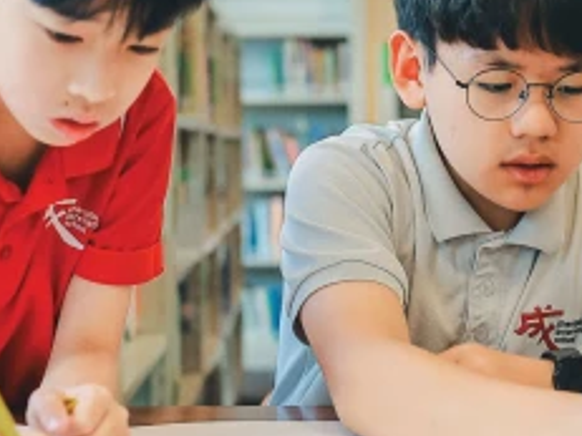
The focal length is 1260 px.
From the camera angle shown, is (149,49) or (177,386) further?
(177,386)

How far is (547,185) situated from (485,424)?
14.3 inches

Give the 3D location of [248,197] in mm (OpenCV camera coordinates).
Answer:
(-230, -110, 6792)

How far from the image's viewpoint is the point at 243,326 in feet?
21.9

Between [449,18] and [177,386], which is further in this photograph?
[177,386]

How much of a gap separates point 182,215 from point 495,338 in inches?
82.3

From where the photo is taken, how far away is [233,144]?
5517 mm

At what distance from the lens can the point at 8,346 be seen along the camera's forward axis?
1.16 meters

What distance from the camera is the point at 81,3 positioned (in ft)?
2.78

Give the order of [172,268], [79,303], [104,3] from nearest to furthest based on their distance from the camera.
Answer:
[104,3], [79,303], [172,268]

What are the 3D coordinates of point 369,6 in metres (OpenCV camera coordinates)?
(0.37, -1.01, 5.95)

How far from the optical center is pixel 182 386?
11.0 ft

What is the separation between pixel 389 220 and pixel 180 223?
2.01 metres

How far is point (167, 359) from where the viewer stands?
9.42 ft

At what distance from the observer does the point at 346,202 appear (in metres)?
1.20

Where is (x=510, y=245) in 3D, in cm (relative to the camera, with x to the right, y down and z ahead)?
(22, 3, 126)

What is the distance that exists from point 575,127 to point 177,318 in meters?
2.07

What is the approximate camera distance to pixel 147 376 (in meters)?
2.47

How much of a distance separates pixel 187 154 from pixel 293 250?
225 centimetres

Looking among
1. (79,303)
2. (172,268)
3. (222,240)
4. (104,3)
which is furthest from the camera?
(222,240)

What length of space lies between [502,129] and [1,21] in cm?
47

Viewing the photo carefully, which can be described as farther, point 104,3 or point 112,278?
point 112,278

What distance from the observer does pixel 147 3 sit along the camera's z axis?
865 millimetres
